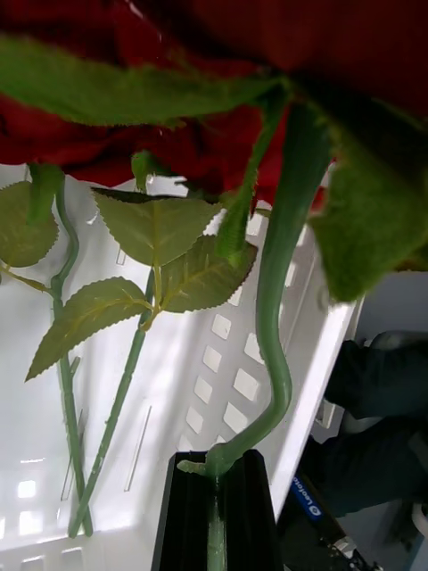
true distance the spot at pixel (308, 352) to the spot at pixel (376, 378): 72.7 cm
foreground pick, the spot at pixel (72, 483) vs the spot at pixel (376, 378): the spot at pixel (72, 483)
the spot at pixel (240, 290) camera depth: 24.2 cm
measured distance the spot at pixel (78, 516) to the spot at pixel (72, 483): 3.0 cm
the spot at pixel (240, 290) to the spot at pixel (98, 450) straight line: 15.7 cm
